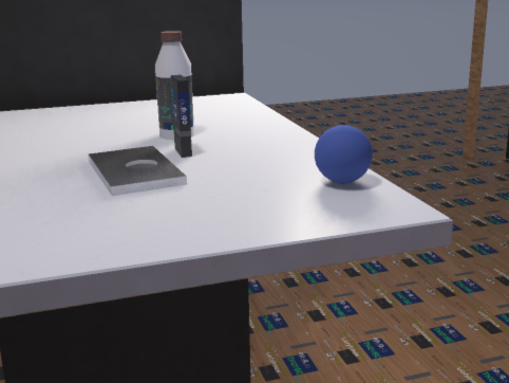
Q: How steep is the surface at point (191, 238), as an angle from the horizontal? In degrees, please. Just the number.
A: 0
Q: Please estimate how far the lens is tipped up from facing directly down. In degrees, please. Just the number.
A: 71
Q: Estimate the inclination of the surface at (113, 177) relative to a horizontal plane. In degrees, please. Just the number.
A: 1
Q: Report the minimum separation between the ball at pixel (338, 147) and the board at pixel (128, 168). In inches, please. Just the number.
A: 6
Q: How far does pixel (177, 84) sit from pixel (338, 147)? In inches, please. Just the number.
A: 10
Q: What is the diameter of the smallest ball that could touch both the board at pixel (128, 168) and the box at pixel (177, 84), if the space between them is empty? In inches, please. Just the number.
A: 1
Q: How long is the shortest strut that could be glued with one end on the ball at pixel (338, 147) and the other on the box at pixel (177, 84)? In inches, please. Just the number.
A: 7
